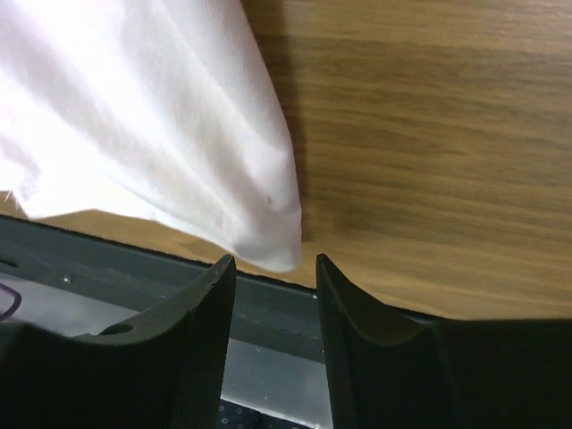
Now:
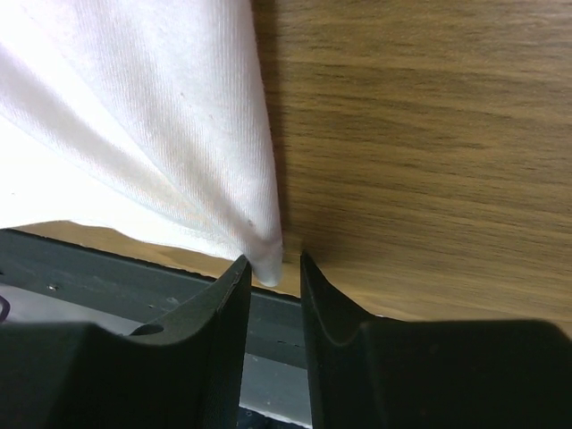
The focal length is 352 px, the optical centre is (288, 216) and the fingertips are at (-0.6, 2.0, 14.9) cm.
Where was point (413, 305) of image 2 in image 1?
[407, 291]
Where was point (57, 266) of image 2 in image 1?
[75, 259]
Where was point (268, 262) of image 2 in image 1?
[287, 242]
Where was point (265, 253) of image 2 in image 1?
[284, 232]
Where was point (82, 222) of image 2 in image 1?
[111, 211]
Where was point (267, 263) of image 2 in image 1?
[286, 243]
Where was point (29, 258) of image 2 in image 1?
[48, 251]
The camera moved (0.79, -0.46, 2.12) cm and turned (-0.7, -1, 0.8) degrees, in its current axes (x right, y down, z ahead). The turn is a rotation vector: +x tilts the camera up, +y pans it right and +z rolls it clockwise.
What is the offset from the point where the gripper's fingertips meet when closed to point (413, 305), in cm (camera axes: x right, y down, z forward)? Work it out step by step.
Match in image 1: (407, 291)
Lens distortion: small
Corrected for the turn = (407, 291) rotated by (0.7, 1, -0.8) degrees = (415, 285)
Parallax in y = 285 - 305 = -20 px
Pixels from centre = 285 - 216 = 69 px
Depth = (focal length · move down - pixels from centre · move ahead) / parallax = (352 · (-0.46) - 69 · 2.12) / (-20) = (-161.92 - 146.28) / (-20) = -308.2 / (-20) = 15.4 cm
Right of the camera = (x - centre x) · depth / focal length = (413 - 288) · 15.4 / 352 = 5.5 cm
Down from the camera = (y - centre y) · depth / focal length = (305 - 216) · 15.4 / 352 = 3.9 cm
Offset = (right, down, depth) - fingertips = (5.5, 3.9, 15.4) - (-0.6, 2.0, 14.9) = (6.1, 1.9, 0.5) cm
If I closed now, would that point be between the fingertips? no
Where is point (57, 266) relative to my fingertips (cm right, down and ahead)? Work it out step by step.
Match in image 1: (75, 259)
Lens distortion: small
Corrected for the turn = (75, 259) rotated by (0.7, 1, -0.8) degrees = (84, 257)
Parallax in x = 84 - 57 = 27 px
Pixels from centre = 84 - 288 = -204 px
Depth = (focal length · move right - pixels from centre · move ahead) / parallax = (352 · 0.79 - (-204) · 2.12) / 27 = (278.08 - (-432.48)) / 27 = 710.56 / 27 = 26.3 cm
Right of the camera ≈ -17.5 cm
Down from the camera ≈ 3.8 cm
Offset = (right, down, depth) - fingertips = (-17.5, 3.8, 26.3) - (-0.6, 2.0, 14.9) = (-16.9, 1.8, 11.4) cm
If I closed now, would that point be between the fingertips? no
